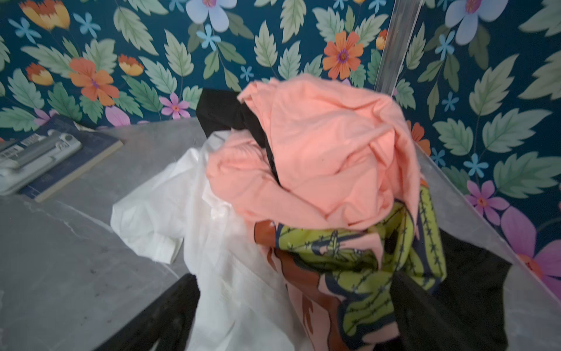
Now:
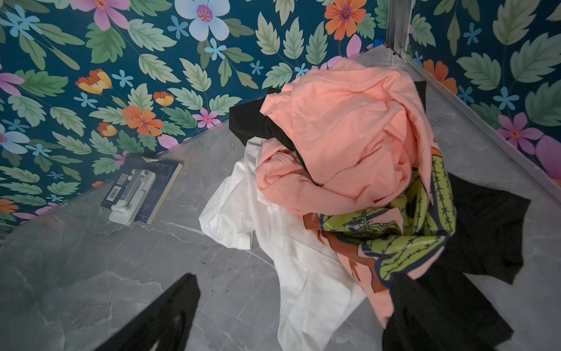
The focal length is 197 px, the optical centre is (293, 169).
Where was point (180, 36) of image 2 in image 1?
[174, 8]
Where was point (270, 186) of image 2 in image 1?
[222, 176]
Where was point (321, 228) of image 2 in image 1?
[276, 243]
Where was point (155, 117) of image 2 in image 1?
[112, 82]
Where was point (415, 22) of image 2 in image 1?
[400, 86]
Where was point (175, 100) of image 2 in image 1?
[144, 73]
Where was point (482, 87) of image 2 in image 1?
[454, 152]
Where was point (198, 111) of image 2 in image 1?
[167, 95]
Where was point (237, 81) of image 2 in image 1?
[222, 79]
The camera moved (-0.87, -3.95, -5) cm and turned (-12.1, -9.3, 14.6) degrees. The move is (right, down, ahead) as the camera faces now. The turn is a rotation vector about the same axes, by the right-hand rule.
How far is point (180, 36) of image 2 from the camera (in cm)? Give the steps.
Match in image 1: (174, 8)
Lens distortion: small, but non-square pixels can throw off triangulation
Estimated depth: about 35.7 cm
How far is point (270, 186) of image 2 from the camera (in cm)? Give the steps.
Match in image 1: (222, 176)
Lens distortion: small
Without the rotation = (222, 176) rotated by (12.1, 9.3, -14.6) degrees = (255, 148)
Shift in y = 148 - 186 = -38 px
Pixels from centre = 148 - 169 = -21 px
Depth = (focal length * move down - pixels from centre * move ahead) / shift = (197 * (-3.95) - (-21) * (-5)) / (-38) = (-778.15 - 105) / (-38) = -883.15 / (-38) = 23.2 cm
